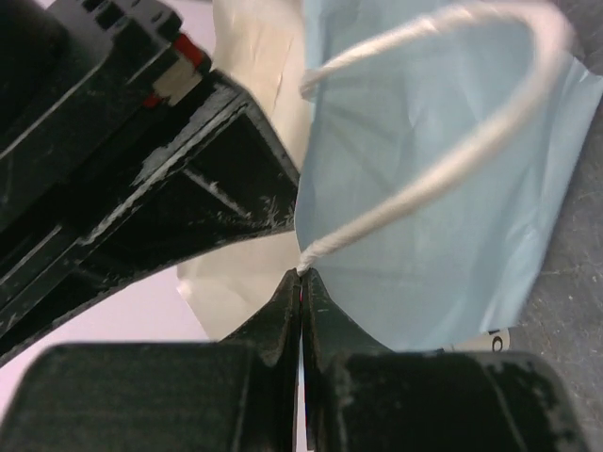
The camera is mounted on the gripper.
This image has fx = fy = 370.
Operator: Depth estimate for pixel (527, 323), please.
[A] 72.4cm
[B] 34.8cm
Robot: [B]
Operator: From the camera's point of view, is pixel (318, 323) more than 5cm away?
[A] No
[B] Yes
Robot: [B]
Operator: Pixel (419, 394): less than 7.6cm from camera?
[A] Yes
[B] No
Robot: [A]
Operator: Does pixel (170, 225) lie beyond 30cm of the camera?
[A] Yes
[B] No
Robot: [B]
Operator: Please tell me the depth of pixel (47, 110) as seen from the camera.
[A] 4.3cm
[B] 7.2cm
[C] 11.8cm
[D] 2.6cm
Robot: [B]
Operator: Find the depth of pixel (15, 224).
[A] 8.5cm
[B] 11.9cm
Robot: [A]
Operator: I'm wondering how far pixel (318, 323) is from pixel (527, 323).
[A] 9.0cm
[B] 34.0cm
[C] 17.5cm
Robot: [B]
